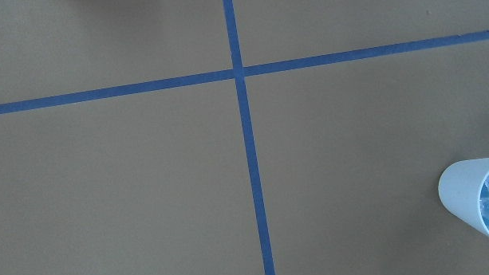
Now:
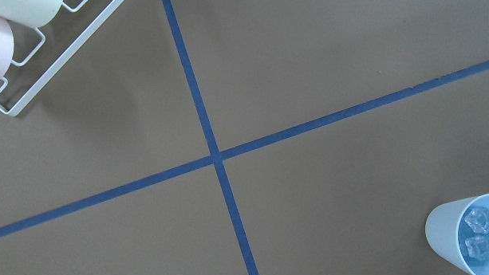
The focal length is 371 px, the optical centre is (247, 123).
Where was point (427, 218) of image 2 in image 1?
[443, 171]
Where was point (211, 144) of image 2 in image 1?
[235, 57]
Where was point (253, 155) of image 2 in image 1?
[277, 76]
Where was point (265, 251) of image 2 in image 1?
[272, 176]
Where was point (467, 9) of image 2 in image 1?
out of view
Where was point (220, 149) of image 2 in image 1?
[244, 64]
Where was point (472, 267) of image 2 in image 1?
[479, 225]
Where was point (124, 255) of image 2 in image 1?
[128, 155]
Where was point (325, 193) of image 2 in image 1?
[345, 129]
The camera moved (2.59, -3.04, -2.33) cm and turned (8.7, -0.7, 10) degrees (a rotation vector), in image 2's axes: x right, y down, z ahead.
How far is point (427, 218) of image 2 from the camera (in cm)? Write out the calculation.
In image 1: (443, 171)
Lens distortion: small
With the camera's turn undone = (443, 171) rotated by (-8.7, 0.7, -10) degrees = (464, 193)
Disparity in x = 464 - 427 = 37 px
Pixels from centre = 464 - 247 = 217 px
Depth = (focal length * move right - pixels from centre * move ahead) / disparity = (371 * 2.59 - 217 * (-2.33)) / 37 = (960.89 - (-505.61)) / 37 = 1466.5 / 37 = 39.6 cm
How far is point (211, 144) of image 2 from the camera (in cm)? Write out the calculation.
In image 1: (235, 57)
Lens distortion: small
With the camera's turn undone = (235, 57) rotated by (-8.7, 0.7, -10) degrees = (233, 116)
Disparity in y = 116 - 144 = -28 px
Pixels from centre = 116 - 123 = -7 px
Depth = (focal length * move down - pixels from centre * move ahead) / disparity = (371 * (-3.04) - (-7) * (-2.33)) / (-28) = (-1127.84 - 16.31) / (-28) = -1144.15 / (-28) = 40.9 cm
